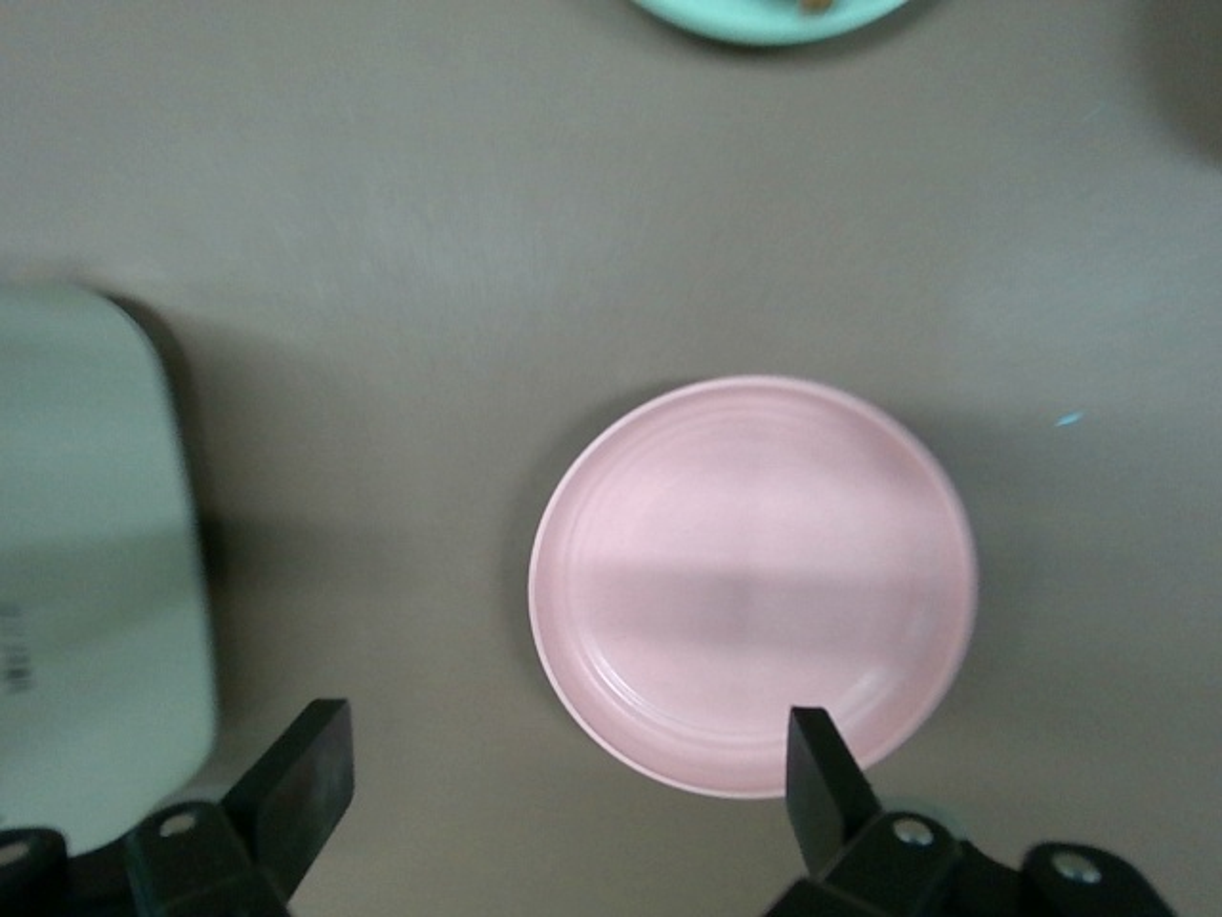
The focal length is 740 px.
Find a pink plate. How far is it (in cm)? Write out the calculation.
Position in the image: (753, 553)
Endpoints: (542, 654), (964, 513)
Size in the image = sqrt((964 - 542)^2 + (654 - 513)^2) = 445 px
True size ≈ 20.5 cm
Distance = focal length * true size / size in the image = 740 * 20.5 / 445 = 34.1 cm
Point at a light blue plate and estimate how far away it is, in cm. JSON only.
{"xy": [770, 29], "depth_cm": 30.2}
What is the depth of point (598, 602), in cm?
35.8
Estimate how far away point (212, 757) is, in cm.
38.0
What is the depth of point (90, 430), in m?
0.281
